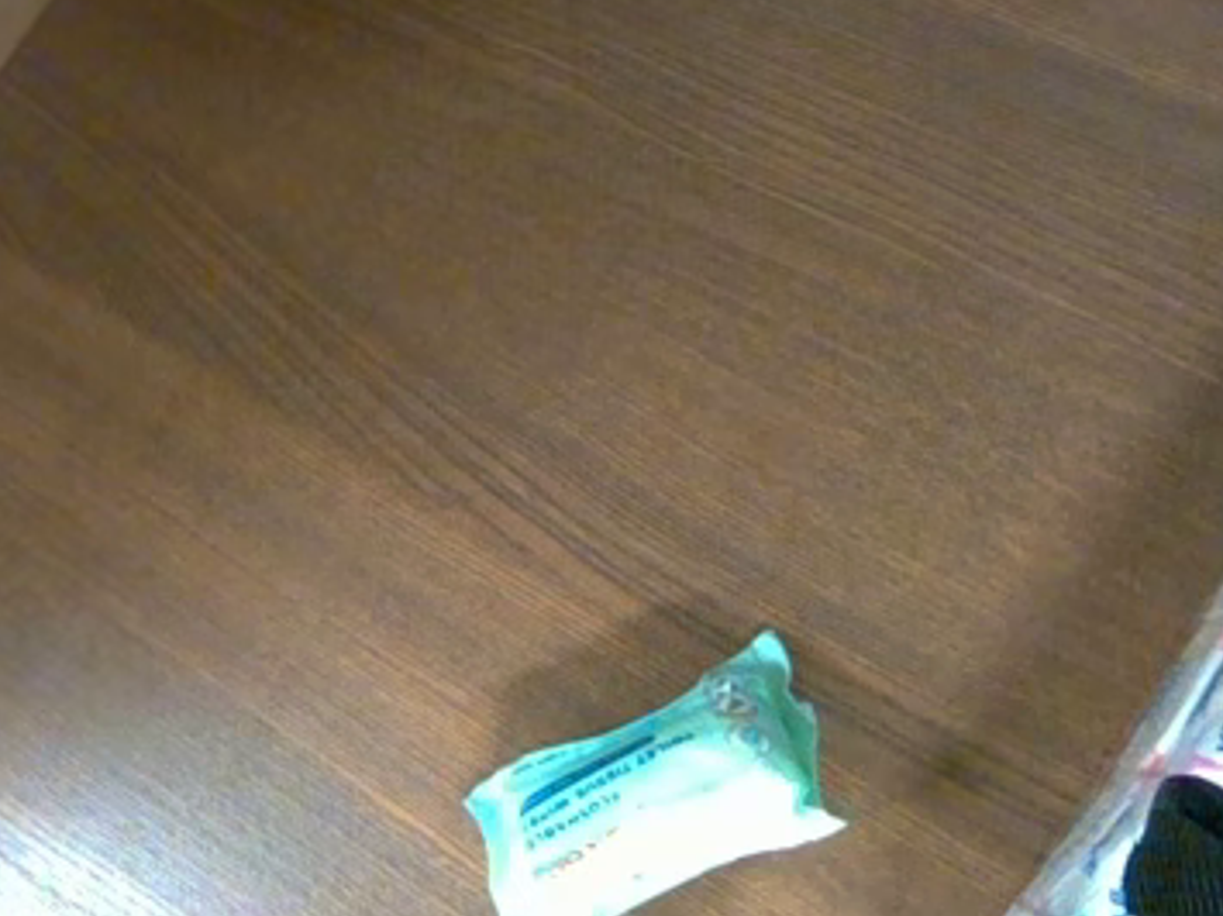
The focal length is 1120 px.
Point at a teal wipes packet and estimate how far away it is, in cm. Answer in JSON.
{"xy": [635, 807], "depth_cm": 34.4}
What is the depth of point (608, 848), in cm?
34.5
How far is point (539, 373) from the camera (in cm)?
43.6
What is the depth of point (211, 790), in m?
0.412
